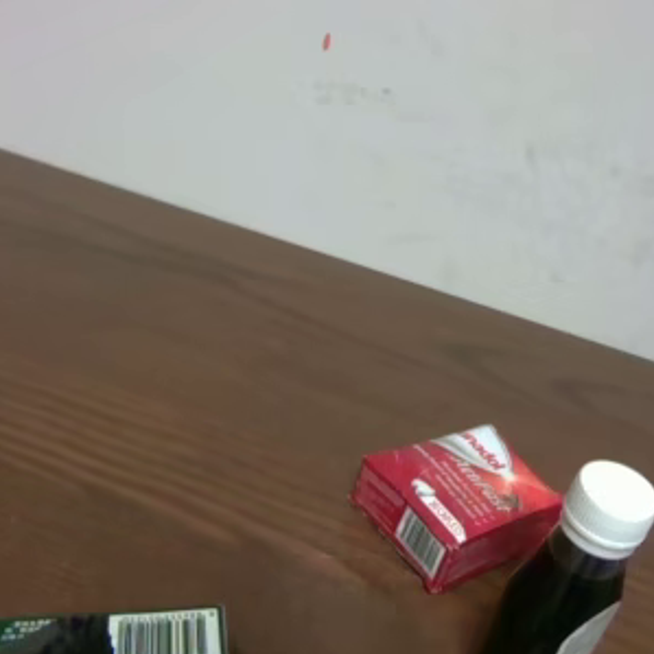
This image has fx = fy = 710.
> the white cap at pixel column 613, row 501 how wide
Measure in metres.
0.030
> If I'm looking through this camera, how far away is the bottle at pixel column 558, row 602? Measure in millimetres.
256
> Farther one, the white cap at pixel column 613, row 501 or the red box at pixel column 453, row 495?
red box
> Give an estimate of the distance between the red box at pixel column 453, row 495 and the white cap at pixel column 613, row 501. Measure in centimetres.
10.8
